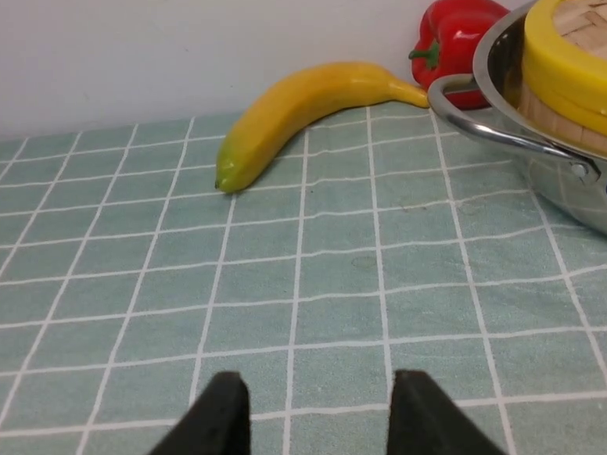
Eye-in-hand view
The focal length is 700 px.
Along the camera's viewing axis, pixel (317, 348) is 0.344 metres out.
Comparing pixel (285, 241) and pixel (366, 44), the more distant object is pixel (366, 44).
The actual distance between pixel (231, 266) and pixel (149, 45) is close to 0.230 metres.
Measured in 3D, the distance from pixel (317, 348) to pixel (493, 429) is 0.092 metres.
